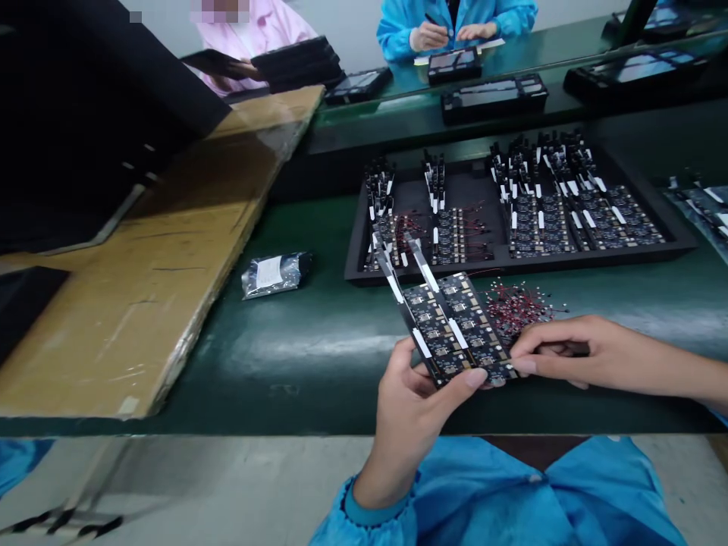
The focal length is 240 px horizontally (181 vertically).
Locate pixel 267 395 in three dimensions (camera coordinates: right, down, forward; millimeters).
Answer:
(-113, 206, 353)

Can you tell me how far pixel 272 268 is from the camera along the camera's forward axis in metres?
0.444

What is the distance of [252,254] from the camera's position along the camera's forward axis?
20.67 inches

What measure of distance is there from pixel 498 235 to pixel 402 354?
24.3cm

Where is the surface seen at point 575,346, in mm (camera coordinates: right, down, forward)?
(193, 93, 174)

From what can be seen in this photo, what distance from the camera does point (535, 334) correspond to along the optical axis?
173 mm

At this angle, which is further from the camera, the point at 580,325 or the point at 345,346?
the point at 345,346

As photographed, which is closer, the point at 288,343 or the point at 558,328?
the point at 558,328

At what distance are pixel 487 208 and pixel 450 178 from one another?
116mm

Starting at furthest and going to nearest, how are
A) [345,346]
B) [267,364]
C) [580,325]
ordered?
1. [267,364]
2. [345,346]
3. [580,325]

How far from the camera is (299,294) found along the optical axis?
0.420 m

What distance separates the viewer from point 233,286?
496 mm

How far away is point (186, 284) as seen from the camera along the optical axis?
0.519 meters

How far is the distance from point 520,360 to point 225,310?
455 millimetres

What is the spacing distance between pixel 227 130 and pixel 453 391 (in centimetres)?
105.2

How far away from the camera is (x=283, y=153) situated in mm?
676

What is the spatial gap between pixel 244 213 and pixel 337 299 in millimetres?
342

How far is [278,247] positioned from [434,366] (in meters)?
0.413

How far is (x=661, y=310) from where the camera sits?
18.0 centimetres

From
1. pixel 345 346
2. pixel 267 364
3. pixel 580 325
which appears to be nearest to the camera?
pixel 580 325

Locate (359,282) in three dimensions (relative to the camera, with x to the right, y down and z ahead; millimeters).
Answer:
(-2, 17, 353)

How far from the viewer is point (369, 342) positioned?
322 millimetres
